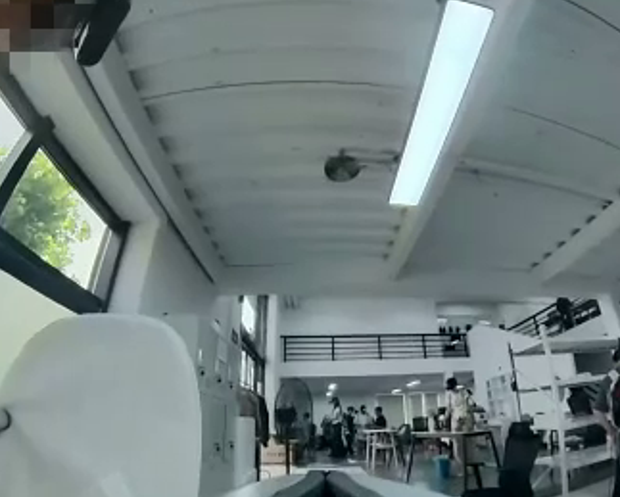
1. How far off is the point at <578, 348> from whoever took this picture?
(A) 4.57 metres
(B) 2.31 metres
(B)
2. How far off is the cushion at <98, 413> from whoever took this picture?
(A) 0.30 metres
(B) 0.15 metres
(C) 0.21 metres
(A)
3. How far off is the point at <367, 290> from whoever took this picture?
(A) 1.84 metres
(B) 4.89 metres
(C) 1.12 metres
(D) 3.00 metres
(D)
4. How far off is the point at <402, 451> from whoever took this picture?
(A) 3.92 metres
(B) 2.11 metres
(A)
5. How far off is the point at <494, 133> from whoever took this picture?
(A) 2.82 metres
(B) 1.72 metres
(B)
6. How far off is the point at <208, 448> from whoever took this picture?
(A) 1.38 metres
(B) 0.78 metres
(A)
